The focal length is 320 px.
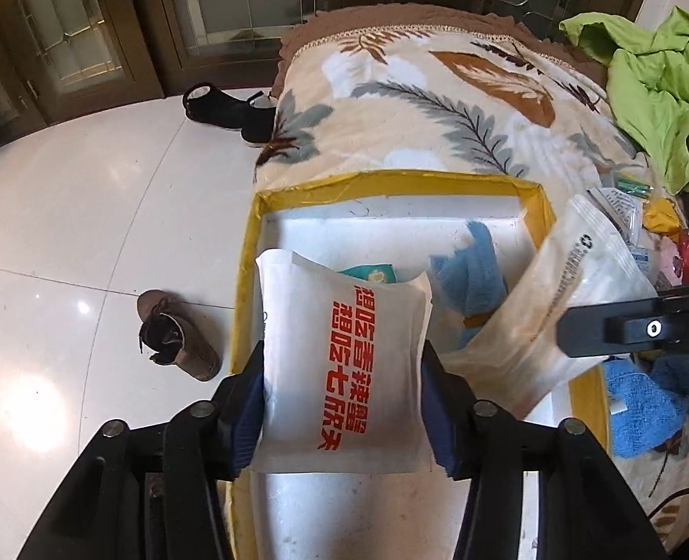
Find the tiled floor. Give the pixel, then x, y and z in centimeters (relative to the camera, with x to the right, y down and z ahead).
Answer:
[75,211], at (-85.7, -20.4, 72.2)

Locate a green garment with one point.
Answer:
(657, 82)

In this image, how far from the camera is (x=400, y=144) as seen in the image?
0.787ft

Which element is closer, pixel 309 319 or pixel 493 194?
pixel 309 319

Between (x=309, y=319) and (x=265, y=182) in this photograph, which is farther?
(x=265, y=182)

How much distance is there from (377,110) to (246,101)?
71.6 centimetres

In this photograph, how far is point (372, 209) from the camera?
199 millimetres

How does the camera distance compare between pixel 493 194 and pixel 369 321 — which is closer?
pixel 369 321

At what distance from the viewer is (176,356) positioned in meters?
0.461

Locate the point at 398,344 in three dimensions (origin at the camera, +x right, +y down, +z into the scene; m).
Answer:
(0.018, 0.022, 0.107)

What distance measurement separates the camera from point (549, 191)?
232 millimetres

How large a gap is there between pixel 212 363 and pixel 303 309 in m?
0.529

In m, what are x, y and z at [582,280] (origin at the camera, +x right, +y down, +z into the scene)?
(0.093, 0.001, 0.099)

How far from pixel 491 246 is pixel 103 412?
0.768 meters

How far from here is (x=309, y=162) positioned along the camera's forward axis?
0.238 meters

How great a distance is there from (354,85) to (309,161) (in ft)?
0.369

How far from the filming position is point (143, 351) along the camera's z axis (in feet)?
1.873

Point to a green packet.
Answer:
(368, 273)

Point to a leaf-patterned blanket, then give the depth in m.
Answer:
(435, 103), 0.264 m

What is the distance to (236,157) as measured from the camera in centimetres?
80.0

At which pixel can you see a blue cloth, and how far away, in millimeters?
[471, 273], 188 millimeters

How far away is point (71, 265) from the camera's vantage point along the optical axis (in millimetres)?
645
